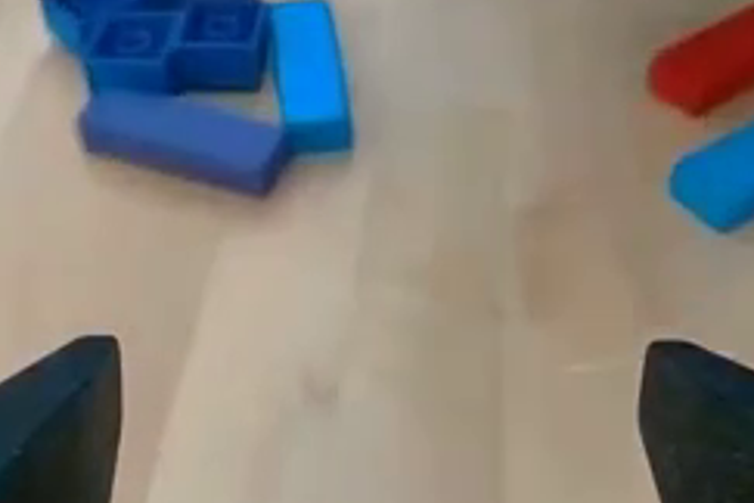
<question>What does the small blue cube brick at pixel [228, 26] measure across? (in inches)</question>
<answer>1.3</answer>
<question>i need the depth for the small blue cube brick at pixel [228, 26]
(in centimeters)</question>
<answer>39.1</answer>
